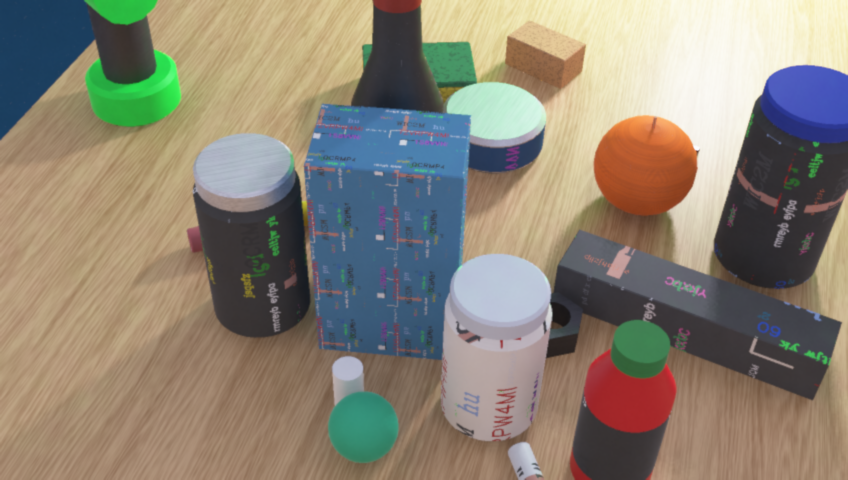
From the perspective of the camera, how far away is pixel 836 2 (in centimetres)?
103.1

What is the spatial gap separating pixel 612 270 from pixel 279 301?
0.741ft

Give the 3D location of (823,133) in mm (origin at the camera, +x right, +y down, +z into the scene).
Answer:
(250, -67, 641)

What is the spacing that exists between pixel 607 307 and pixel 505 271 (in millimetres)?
140

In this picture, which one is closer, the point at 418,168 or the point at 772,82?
the point at 418,168

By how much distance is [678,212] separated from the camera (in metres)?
0.80

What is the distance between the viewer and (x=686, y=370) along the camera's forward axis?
0.69 metres

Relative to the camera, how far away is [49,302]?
0.72 m

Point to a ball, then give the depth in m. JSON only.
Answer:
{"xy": [363, 427], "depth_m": 0.602}

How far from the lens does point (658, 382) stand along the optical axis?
553 mm

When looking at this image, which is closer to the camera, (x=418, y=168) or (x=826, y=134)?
(x=418, y=168)

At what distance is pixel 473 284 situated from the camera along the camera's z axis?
23.06 inches

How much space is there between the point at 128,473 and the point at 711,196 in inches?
19.05

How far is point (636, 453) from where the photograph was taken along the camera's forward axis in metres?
0.58

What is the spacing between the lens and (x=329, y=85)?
0.91 meters

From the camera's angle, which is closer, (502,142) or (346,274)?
(346,274)

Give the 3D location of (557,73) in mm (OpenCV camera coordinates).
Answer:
(118, -147, 907)

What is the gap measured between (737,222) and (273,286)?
0.33 m
